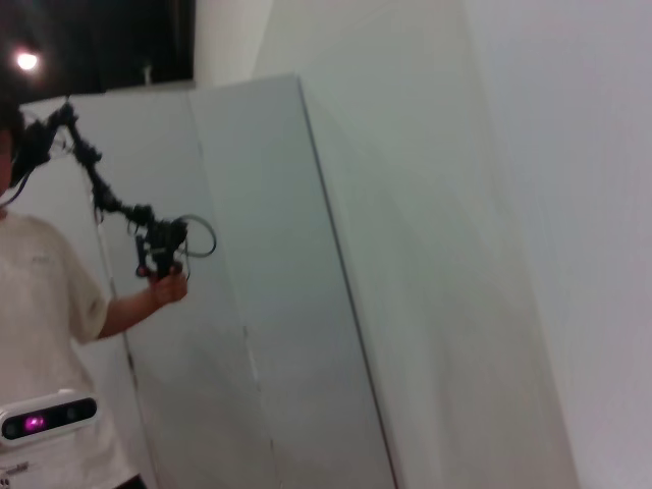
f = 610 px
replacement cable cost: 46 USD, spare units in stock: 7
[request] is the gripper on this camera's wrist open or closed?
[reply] Can't tell, since this camera's own gripper jaws aren't visible in the frame.
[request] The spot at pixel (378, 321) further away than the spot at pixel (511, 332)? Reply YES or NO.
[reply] YES.
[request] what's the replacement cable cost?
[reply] The replacement cable costs 46 USD.
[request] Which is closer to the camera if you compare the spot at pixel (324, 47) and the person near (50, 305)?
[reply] The person near (50, 305).
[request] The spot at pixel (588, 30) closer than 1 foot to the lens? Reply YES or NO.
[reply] NO.
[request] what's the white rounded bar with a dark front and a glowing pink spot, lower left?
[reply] It looks like a depth camera or similar sensor module.
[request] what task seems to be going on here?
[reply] Someone appears to be hand-guiding a black jointed arm, possibly to teleoperate a robot.
